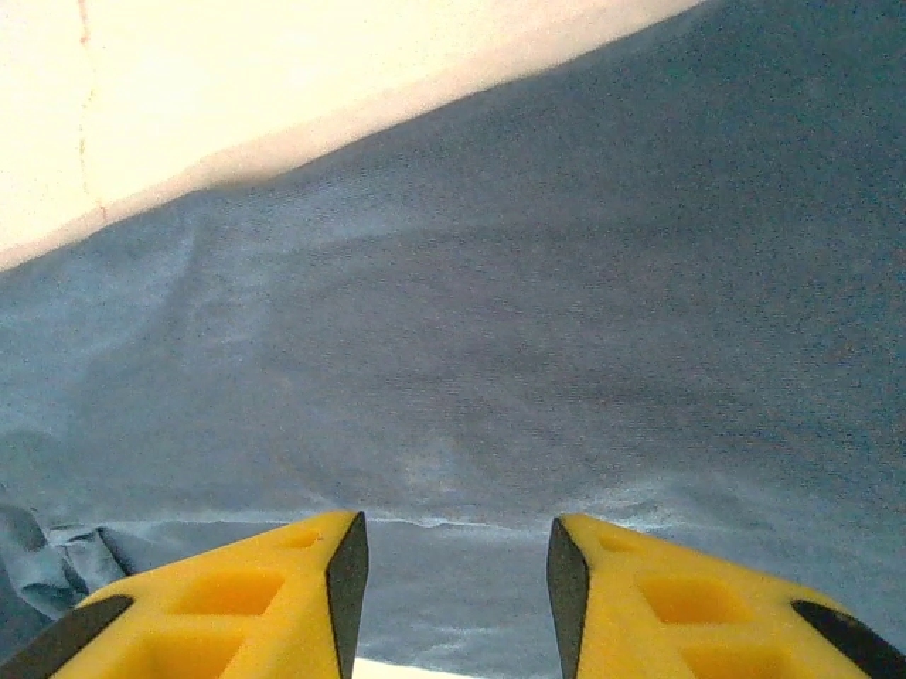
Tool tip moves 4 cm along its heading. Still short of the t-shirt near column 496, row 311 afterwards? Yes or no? yes
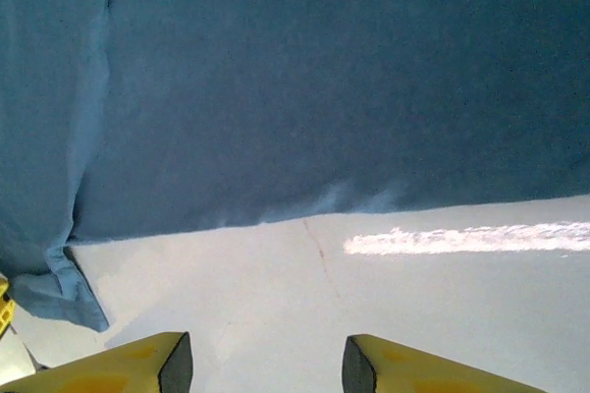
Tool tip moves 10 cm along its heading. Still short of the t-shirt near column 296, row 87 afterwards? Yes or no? no
